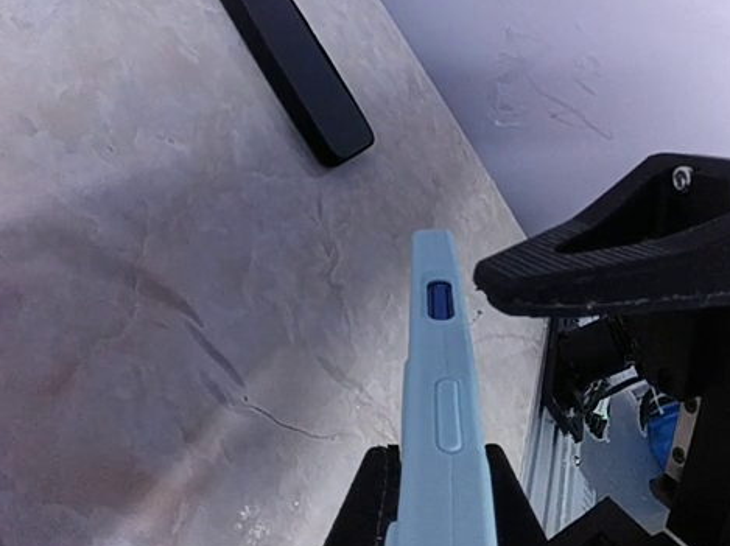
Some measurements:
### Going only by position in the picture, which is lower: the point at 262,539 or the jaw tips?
The point at 262,539

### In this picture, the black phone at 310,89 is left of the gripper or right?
Left

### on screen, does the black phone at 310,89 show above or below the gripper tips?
Above

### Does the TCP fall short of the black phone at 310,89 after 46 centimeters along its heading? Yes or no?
No

